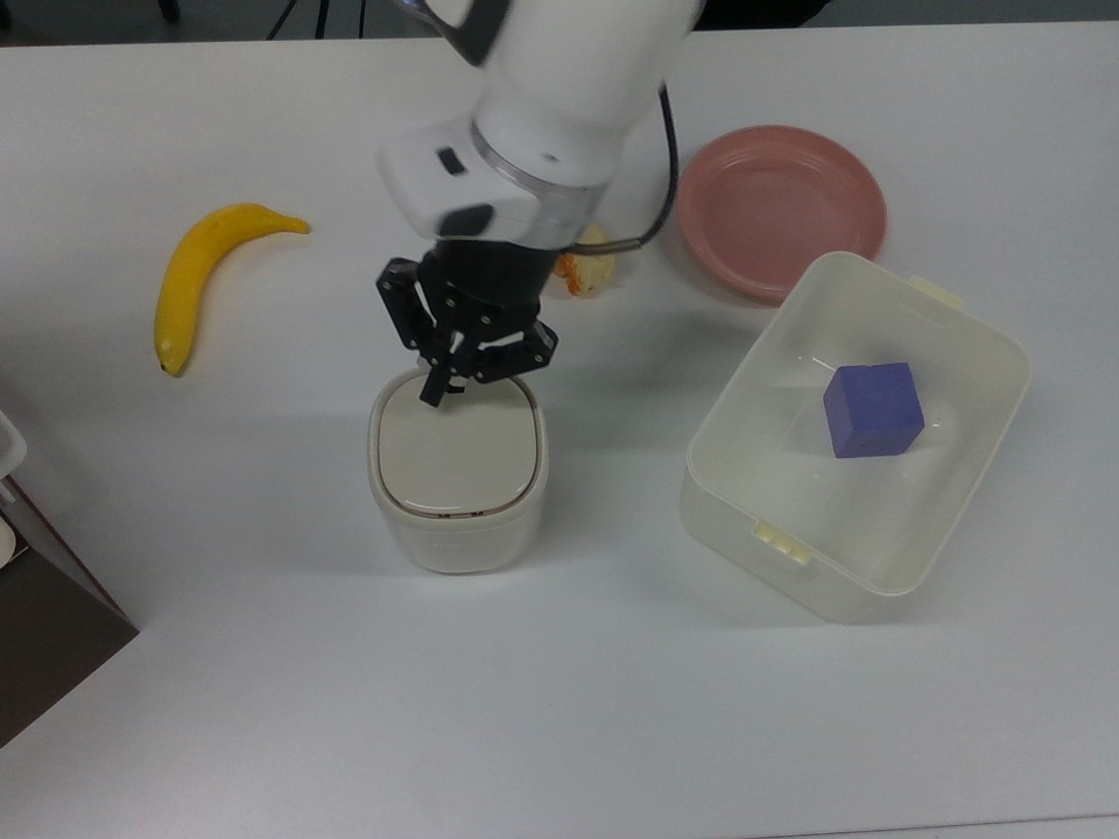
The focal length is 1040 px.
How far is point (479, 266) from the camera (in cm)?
61.5
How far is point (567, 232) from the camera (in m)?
0.597
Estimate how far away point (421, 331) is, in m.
0.705
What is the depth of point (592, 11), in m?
0.493
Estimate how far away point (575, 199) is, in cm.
57.5
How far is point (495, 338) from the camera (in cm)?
68.2
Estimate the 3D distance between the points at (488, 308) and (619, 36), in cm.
21.4
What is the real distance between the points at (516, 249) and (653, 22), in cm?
15.6
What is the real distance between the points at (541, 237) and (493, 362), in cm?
13.1
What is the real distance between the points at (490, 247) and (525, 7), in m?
0.139
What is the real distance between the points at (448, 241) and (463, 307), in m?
0.060
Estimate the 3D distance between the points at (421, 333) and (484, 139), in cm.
17.8
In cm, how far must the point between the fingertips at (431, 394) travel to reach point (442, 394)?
1.6
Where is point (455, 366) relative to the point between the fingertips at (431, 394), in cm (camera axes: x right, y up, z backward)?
2.0, 1.8, 4.1
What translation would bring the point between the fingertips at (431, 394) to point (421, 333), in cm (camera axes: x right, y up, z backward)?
-0.2, 4.0, 4.4
